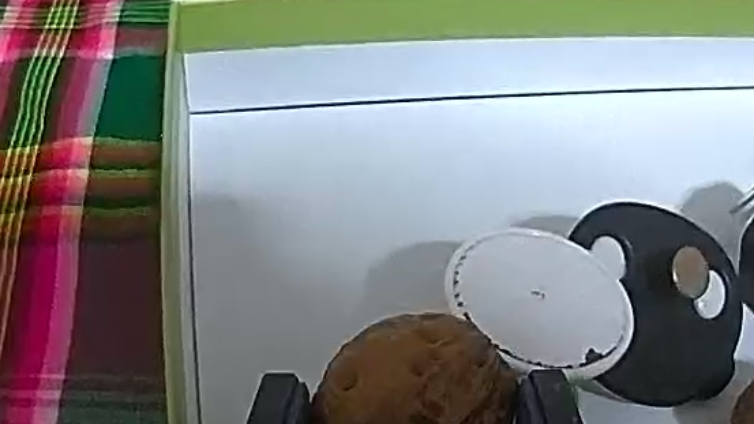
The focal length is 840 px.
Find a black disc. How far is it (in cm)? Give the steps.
Pixel: (678, 361)
Edges: (644, 204), (681, 404)
Apparent size = sqrt((681 - 644)^2 + (404 - 204)^2) = 203 px
Physical size ≈ 4.2 cm
Distance = focal length * physical size / apparent size = 840 * 4.2 / 203 = 17.4 cm
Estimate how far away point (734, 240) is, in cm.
19.9
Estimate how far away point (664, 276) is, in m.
0.163
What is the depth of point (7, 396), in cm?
15.0
